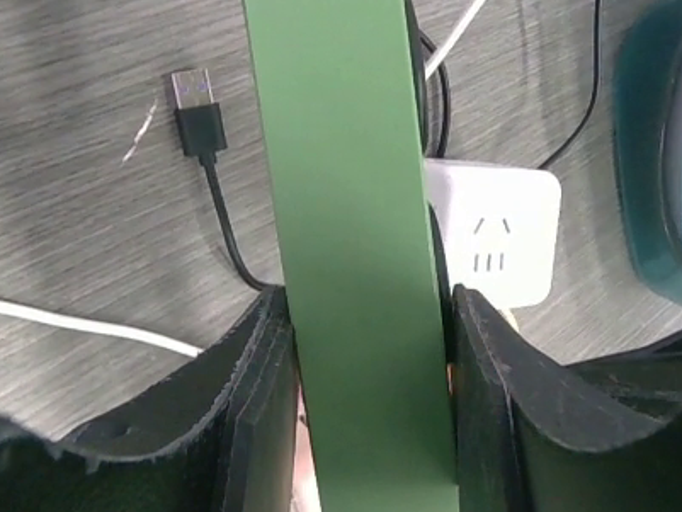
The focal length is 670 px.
Seen from the camera, the spot at (x=334, y=92) lies at a depth of 11 cm.
From the viewpoint of this photo, the spot at (x=636, y=342) is 45 cm away.
The spot at (x=283, y=51) lies at roughly 11 cm from the camera.
The spot at (x=84, y=123) has a depth from the camera of 22 cm.
From the camera's viewpoint, the farther of the spot at (x=227, y=286) and the spot at (x=448, y=337) is the spot at (x=227, y=286).
Seen from the camera, the spot at (x=167, y=142) lies at a depth of 23 cm.
The distance from the spot at (x=636, y=342) to the spot at (x=283, y=51) is 41 cm.
